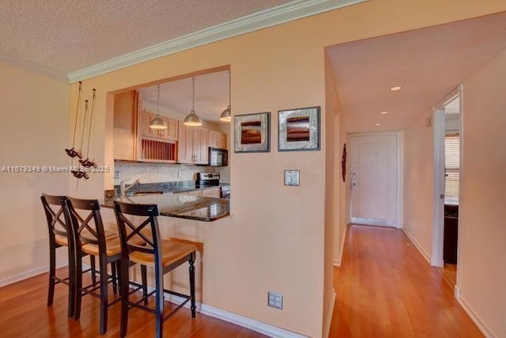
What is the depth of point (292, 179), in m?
1.713
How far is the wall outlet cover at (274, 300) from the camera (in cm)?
178.3
